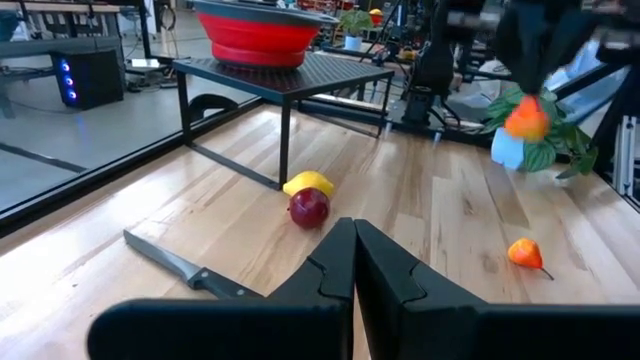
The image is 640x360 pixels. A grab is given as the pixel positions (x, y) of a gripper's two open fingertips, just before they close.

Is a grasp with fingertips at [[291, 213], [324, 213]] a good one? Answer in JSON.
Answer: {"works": false, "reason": "too_narrow"}

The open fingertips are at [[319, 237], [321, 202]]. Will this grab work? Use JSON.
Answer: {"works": true}

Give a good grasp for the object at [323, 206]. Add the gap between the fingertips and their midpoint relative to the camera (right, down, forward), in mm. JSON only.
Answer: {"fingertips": [[278, 219], [338, 220]], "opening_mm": 72, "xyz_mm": [-15, 44, 382]}

